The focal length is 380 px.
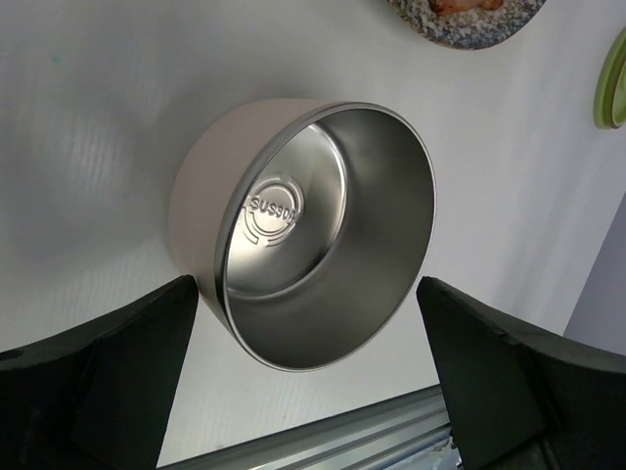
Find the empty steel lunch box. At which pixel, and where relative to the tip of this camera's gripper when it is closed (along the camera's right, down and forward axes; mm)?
(323, 235), offset (7, -21, 68)

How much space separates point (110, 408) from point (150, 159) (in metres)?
0.103

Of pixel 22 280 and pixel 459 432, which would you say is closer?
pixel 459 432

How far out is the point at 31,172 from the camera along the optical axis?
0.134 metres

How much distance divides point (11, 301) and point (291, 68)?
0.505 ft

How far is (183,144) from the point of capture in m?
0.164

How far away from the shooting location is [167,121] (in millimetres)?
157

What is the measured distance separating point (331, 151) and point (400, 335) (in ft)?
0.629

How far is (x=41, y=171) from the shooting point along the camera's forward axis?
13.6 cm

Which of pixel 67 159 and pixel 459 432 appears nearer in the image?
pixel 459 432

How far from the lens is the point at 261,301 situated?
205 millimetres

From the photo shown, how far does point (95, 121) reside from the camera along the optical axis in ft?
0.463

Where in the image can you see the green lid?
[614, 78]

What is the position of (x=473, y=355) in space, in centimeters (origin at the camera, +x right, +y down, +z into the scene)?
(4.3, 3.2, 10.2)

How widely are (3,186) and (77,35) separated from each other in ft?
0.190

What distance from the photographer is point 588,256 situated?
61.9 cm

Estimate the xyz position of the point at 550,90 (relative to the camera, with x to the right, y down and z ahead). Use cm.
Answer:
(22.1, -13.9, 35.4)

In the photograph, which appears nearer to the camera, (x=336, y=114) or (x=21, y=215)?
(x=21, y=215)

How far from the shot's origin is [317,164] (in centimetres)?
20.0
